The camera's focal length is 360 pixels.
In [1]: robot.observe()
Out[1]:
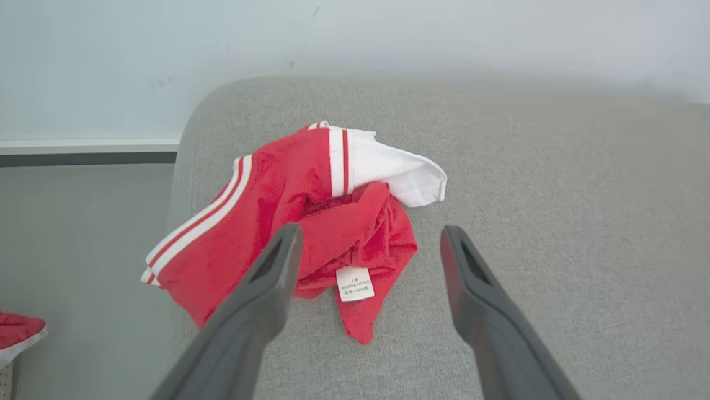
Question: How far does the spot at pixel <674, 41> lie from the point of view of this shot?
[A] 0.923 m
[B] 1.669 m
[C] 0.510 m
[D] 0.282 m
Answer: [C] 0.510 m

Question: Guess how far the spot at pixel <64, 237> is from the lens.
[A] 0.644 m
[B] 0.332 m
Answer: [A] 0.644 m

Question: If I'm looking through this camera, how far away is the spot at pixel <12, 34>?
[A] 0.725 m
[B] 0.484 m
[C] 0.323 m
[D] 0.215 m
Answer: [B] 0.484 m

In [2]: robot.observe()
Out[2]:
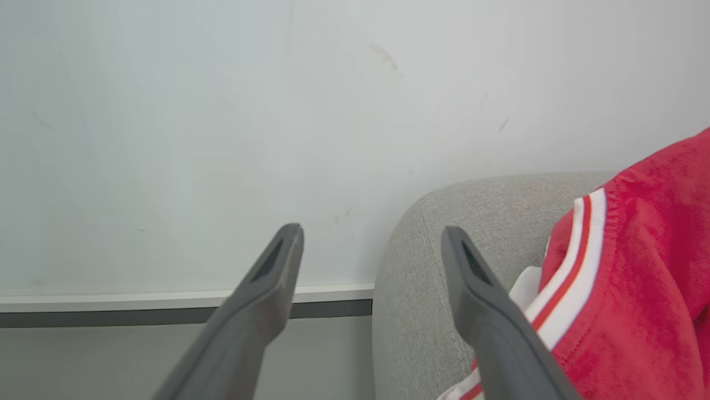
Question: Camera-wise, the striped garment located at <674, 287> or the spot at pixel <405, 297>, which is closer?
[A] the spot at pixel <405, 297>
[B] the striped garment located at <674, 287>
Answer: [B] the striped garment located at <674, 287>

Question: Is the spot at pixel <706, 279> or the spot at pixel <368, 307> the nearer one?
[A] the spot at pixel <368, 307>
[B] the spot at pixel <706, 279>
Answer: [B] the spot at pixel <706, 279>

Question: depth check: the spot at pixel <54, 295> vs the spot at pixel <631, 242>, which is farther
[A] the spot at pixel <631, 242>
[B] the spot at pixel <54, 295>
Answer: [B] the spot at pixel <54, 295>

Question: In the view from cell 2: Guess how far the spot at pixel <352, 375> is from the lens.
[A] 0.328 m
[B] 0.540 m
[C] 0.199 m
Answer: [B] 0.540 m

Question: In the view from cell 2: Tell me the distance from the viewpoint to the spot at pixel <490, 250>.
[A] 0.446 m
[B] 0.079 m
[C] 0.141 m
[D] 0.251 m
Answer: [D] 0.251 m

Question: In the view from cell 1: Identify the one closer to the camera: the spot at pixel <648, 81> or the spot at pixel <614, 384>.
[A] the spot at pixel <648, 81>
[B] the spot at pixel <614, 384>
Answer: [B] the spot at pixel <614, 384>

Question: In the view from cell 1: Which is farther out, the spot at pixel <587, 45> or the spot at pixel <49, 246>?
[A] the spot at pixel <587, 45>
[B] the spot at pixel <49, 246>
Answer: [B] the spot at pixel <49, 246>

